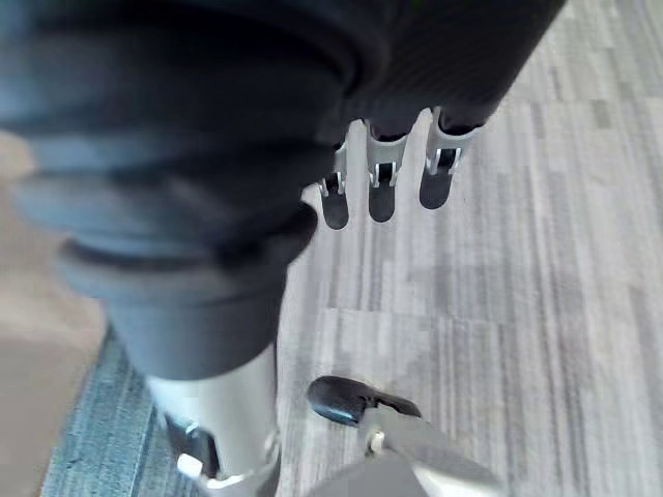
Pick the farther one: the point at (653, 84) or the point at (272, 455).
The point at (653, 84)

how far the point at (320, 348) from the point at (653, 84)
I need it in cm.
91 cm

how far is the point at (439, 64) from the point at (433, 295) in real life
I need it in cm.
59 cm

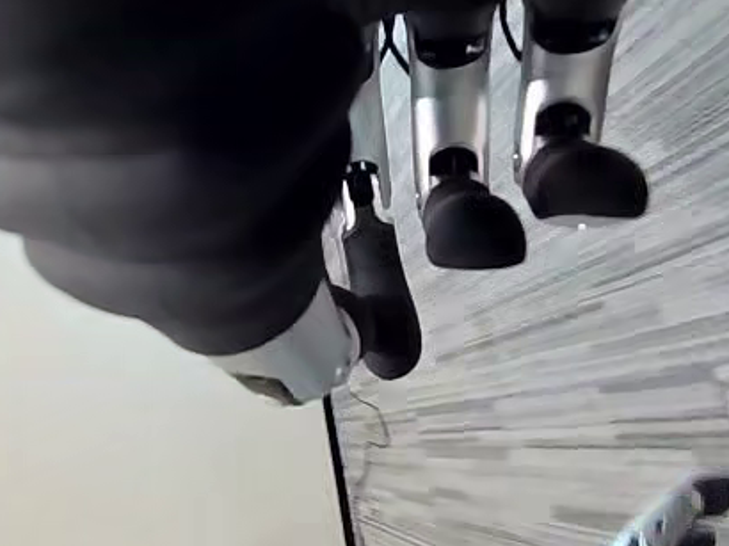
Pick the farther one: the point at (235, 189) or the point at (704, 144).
The point at (704, 144)

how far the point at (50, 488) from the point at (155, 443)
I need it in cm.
26 cm

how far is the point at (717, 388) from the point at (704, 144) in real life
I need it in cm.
31 cm

